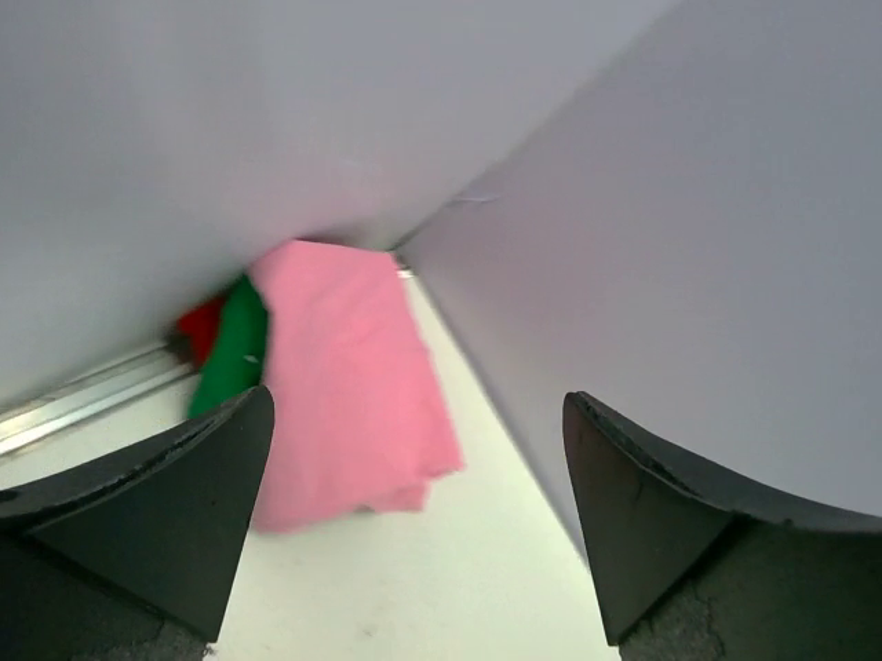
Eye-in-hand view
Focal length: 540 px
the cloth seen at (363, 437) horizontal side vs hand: left
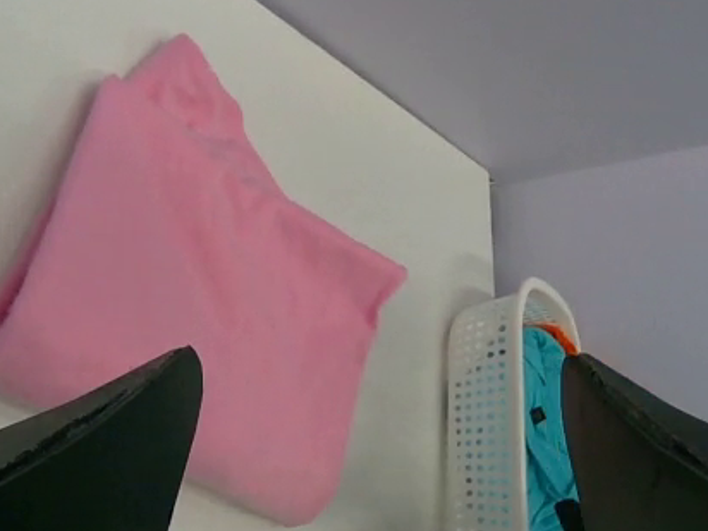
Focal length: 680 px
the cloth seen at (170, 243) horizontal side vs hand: left
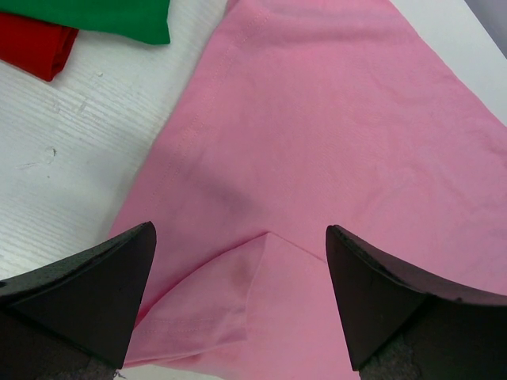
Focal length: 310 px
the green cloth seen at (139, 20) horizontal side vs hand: left
